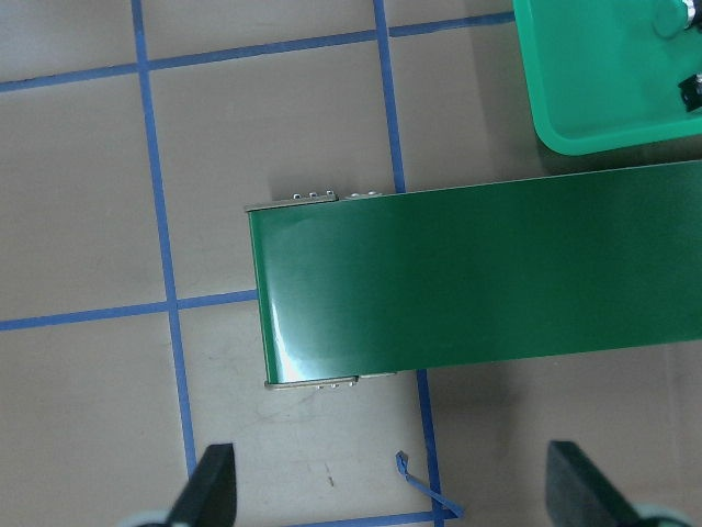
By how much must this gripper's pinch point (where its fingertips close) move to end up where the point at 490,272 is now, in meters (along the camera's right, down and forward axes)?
(0.102, -0.050, 0.267)

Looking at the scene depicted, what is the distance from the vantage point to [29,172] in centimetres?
51.4

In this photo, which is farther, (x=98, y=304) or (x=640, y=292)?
(x=98, y=304)

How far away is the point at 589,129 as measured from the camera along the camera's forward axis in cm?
49.2

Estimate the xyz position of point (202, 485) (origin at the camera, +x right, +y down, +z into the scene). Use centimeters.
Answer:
(-3.6, 5.2, 11.8)

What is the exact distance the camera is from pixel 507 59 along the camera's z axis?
496 millimetres

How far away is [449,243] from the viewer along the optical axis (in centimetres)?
42.8

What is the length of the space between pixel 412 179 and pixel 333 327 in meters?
0.171

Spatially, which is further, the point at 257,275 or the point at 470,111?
the point at 470,111

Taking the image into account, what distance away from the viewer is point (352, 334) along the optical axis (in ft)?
1.419

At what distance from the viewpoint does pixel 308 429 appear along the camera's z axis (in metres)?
0.507

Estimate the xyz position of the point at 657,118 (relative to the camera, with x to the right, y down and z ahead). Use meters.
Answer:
(0.293, -0.141, 0.490)

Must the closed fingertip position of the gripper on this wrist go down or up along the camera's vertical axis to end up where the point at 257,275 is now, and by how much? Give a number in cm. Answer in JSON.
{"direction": "up", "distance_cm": 4.8}

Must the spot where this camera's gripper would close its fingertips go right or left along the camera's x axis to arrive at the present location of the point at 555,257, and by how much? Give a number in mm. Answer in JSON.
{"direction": "right", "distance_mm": 156}

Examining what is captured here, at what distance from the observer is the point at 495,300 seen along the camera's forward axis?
0.428 m

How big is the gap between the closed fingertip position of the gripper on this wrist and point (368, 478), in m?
0.379

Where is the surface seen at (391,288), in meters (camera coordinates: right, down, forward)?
(0.030, 0.021, 0.431)

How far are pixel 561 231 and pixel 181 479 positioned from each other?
0.435 m

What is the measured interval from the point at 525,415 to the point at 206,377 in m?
0.319

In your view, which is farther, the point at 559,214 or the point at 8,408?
the point at 8,408

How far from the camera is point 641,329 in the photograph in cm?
42.4

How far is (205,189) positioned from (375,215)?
7.39 inches

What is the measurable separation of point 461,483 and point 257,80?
448 mm

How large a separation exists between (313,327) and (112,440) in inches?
10.16

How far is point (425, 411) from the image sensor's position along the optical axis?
0.503 m
